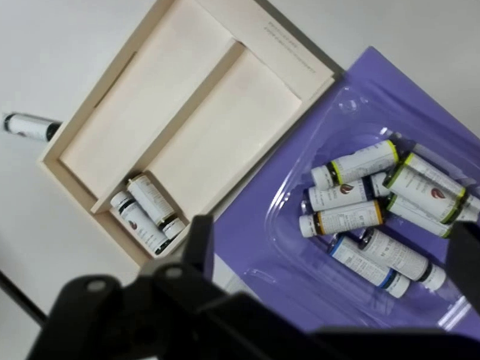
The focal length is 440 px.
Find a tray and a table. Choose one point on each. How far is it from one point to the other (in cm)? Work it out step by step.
Tray: pixel (224, 130), depth ~ 44.8 cm
Table: pixel (46, 40), depth ~ 49.3 cm
Offset in the image plane ~ 23.1 cm
Depth offset = 49.3 - 44.8 = 4.5 cm
Distance = sqrt(offset in the image plane**2 + depth offset**2) = sqrt(23.1**2 + 4.5**2) = 23.5 cm
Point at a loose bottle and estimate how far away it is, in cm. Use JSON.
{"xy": [28, 127], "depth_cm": 49.9}
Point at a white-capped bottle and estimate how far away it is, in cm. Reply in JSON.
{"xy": [397, 255], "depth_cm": 39.2}
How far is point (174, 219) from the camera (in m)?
0.46
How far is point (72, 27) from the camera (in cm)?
48.2
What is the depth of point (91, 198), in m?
0.50
